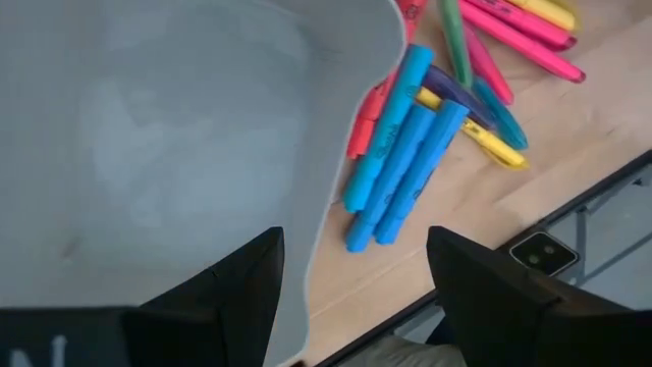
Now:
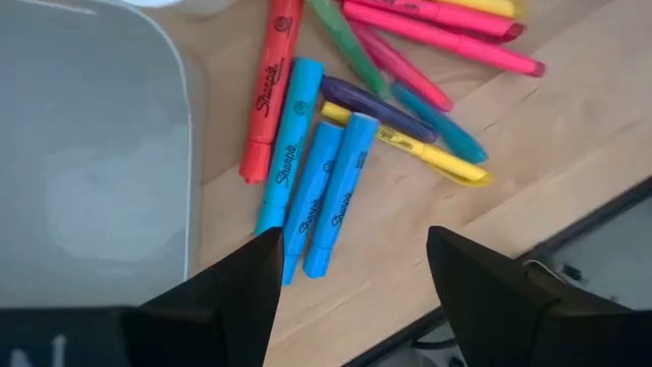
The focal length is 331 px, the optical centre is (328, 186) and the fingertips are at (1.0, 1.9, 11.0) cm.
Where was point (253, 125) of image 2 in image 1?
[367, 103]
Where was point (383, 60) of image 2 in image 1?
[475, 55]
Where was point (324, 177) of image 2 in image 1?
[412, 155]
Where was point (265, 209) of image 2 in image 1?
[357, 180]
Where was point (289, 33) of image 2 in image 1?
[417, 21]
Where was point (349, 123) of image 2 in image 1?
[442, 109]
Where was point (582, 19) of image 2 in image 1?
[610, 39]
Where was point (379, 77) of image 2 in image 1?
[469, 70]
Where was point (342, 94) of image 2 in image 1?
[437, 81]
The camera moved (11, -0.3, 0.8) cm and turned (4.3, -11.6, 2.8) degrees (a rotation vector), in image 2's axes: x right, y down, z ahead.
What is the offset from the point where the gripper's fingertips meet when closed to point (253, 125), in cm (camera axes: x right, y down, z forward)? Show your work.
Same point in image 1: (367, 103)
Lens distortion: small
Without the rotation = (367, 103) rotated by (-4.3, 11.6, -2.8) degrees = (433, 122)
Disparity in x = 433 − 253 = 180 px
Pixels from centre = 433 − 328 = 105 px
Depth = (focal length × move right − pixels from centre × move ahead) / disparity = (331 × 11 − 105 × 0.8) / 180 = (3641 − 84) / 180 = 3557 / 180 = 19.8 cm
Right of the camera = (x − centre x) × depth / focal length = (253 − 328) × 19.8 / 331 = -4.5 cm
Down from the camera = (y − centre y) × depth / focal length = (125 − 186) × 19.8 / 331 = -3.6 cm
Offset = (right, down, depth) − fingertips = (-4.5, -3.6, 19.8) − (1.0, 1.9, 11.0) = (-5.5, -5.5, 8.8) cm
Between the fingers? no
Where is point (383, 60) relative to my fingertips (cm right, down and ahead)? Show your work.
Same point in image 1: (475, 55)
Lens distortion: small
Without the rotation = (475, 55) rotated by (-4.3, 11.6, -2.8) degrees = (551, 60)
Disparity in x = 551 − 383 = 168 px
Pixels from centre = 551 − 328 = 223 px
Depth = (focal length × move right − pixels from centre × move ahead) / disparity = (331 × 11 − 223 × 0.8) / 168 = (3641 − 178.4) / 168 = 3462.6 / 168 = 20.6 cm
Right of the camera = (x − centre x) × depth / focal length = (383 − 328) × 20.6 / 331 = 3.4 cm
Down from the camera = (y − centre y) × depth / focal length = (60 − 186) × 20.6 / 331 = -7.8 cm
Offset = (right, down, depth) − fingertips = (3.4, -7.8, 20.6) − (1.0, 1.9, 11.0) = (2.4, -9.7, 9.6) cm
Between the fingers? no
